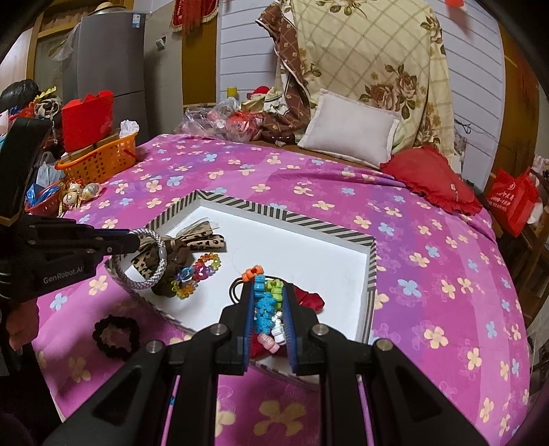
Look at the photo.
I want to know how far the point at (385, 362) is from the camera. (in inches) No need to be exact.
2 in
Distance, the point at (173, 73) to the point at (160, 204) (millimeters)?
1506 mm
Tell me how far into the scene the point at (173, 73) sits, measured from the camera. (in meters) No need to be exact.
1.17 m
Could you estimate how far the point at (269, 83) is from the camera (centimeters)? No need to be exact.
98 cm
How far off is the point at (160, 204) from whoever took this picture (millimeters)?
409 mm
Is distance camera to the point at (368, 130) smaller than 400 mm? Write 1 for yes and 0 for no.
0
